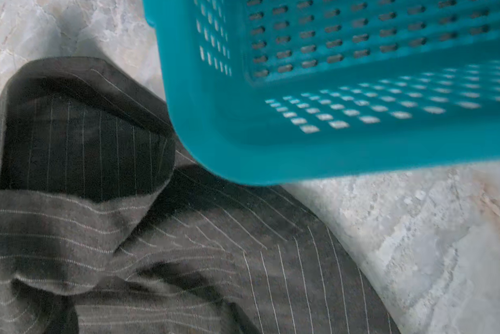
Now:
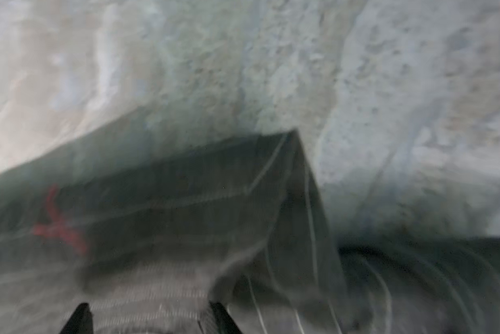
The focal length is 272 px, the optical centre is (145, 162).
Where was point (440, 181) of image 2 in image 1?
out of view
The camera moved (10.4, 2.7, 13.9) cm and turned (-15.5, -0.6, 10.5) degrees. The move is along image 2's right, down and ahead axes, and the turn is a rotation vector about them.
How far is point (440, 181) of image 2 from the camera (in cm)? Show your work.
In image 1: out of view, so can't triangulate
Depth by eye ≈ 7.8 cm
